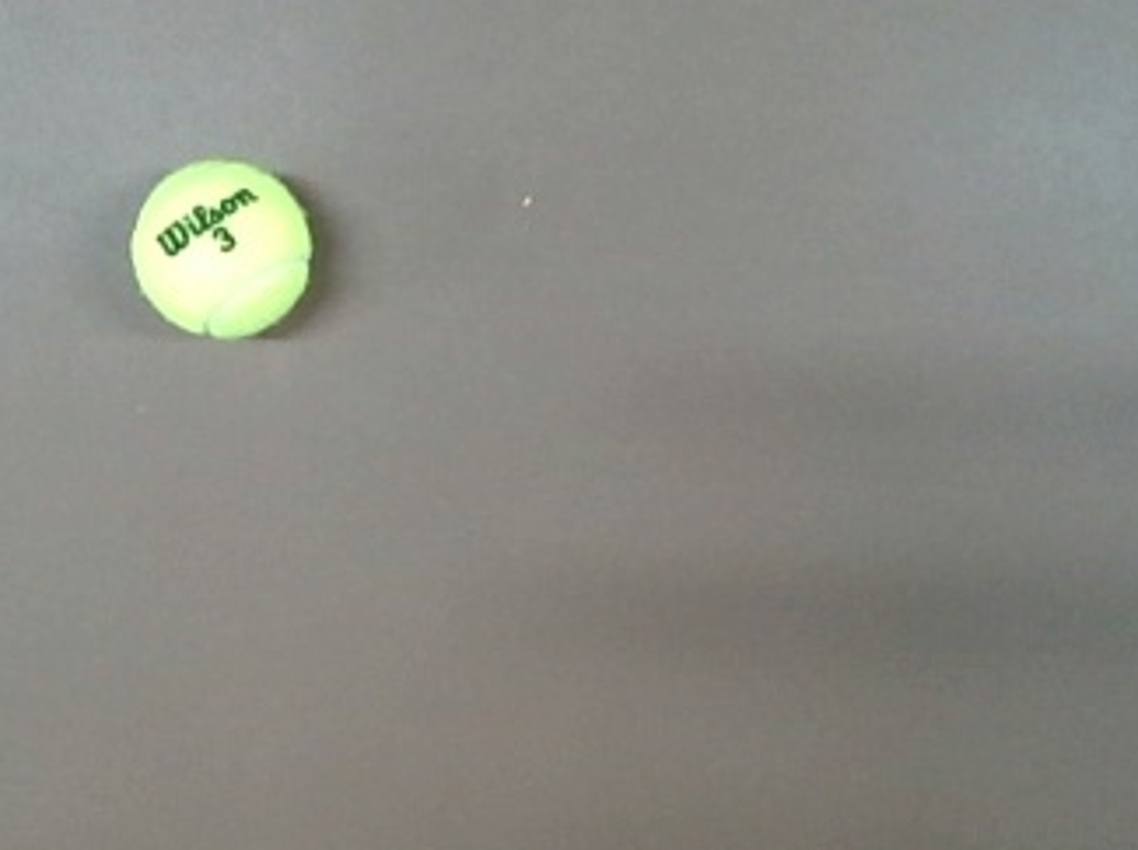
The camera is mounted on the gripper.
> How much is the width of the tennis ball? Tell me briefly.
Edge to edge, the tennis ball spans 6.7 centimeters.
